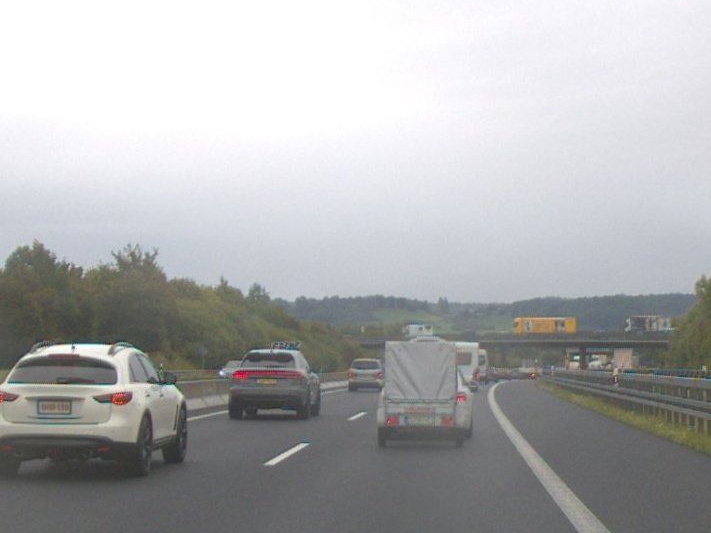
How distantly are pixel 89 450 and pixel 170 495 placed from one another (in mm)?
1985

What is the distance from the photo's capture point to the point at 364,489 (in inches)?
749

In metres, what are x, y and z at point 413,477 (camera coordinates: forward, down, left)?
(20.74, 2.59, -0.74)

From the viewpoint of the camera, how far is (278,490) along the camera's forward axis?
18.8 metres

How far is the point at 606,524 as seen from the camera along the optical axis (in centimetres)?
1485

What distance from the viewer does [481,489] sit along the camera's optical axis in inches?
757

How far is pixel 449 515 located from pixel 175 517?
8.58ft

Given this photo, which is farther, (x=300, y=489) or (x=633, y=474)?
(x=633, y=474)

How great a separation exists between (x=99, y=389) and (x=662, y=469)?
8135mm

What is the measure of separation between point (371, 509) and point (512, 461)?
27.3ft

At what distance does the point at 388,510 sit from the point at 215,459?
8.79m

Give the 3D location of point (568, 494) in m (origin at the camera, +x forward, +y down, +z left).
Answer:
(18.35, 2.49, -2.44)

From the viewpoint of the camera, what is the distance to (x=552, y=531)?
1419 cm

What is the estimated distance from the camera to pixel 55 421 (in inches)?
769

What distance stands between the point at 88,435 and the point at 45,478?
72 cm

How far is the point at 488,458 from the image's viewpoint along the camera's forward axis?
2517 cm

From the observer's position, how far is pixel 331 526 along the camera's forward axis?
49.0ft

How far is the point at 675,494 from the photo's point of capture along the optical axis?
18305 mm

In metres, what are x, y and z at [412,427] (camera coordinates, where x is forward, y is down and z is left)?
(28.18, 2.68, -1.00)
